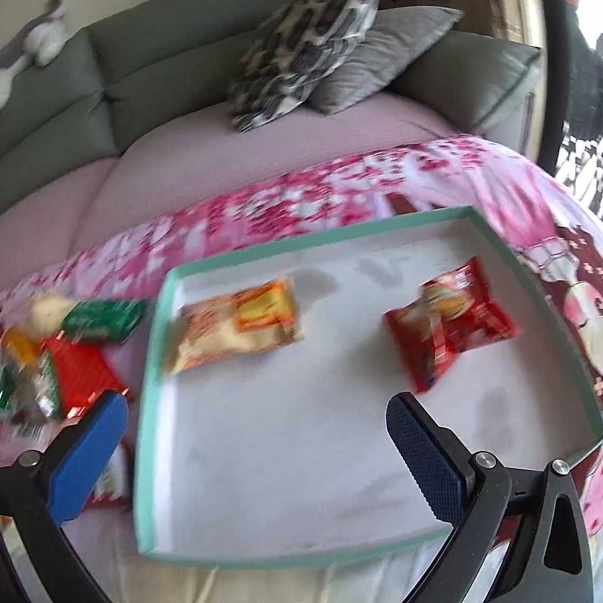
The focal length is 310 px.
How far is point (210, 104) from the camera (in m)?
0.767
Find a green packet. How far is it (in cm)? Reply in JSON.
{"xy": [92, 319], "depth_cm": 25.5}
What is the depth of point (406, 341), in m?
0.187
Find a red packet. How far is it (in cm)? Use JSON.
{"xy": [84, 372], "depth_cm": 23.4}
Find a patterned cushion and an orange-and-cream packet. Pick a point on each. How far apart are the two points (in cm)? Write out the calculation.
Patterned cushion: pixel (320, 44), depth: about 37.0 cm
Orange-and-cream packet: pixel (255, 319), depth: about 20.2 cm
Offset in the image plane: about 44.0 cm
Depth offset = 37.0 - 20.2 = 16.8 cm
Straight-line distance = sqrt(offset in the image plane^2 + depth offset^2) = sqrt(44.0^2 + 16.8^2) = 47.1 cm
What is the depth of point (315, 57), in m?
0.391
